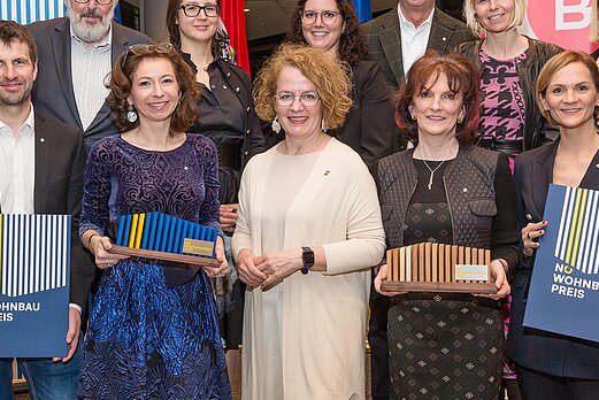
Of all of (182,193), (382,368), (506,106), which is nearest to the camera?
(182,193)

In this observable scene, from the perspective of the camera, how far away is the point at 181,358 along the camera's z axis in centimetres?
253

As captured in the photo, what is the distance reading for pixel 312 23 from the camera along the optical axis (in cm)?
341

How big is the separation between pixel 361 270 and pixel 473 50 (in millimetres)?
1200

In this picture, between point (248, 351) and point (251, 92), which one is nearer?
point (248, 351)

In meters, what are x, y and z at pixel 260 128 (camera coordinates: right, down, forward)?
(-0.17, -0.31, 3.36)

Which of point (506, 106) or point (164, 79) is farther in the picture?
point (506, 106)

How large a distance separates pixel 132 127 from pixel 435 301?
3.96 feet

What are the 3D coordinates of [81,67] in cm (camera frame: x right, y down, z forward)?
(-95, -58, 334)

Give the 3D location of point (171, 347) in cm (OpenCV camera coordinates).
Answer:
(-42, 48, 253)

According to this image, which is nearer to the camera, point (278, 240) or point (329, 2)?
point (278, 240)

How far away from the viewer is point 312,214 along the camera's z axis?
2659mm

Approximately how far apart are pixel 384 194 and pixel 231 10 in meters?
3.87

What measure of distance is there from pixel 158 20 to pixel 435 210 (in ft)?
34.0

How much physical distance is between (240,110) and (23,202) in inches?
39.2

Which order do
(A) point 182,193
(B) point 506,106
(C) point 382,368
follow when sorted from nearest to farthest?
1. (A) point 182,193
2. (B) point 506,106
3. (C) point 382,368

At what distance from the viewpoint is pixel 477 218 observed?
8.46 feet

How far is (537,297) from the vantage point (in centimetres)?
240

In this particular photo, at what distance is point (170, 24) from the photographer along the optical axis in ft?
11.1

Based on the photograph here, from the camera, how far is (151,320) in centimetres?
254

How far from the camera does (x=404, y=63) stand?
3.81 m

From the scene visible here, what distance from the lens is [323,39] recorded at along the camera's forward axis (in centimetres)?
342

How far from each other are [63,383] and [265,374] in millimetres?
737
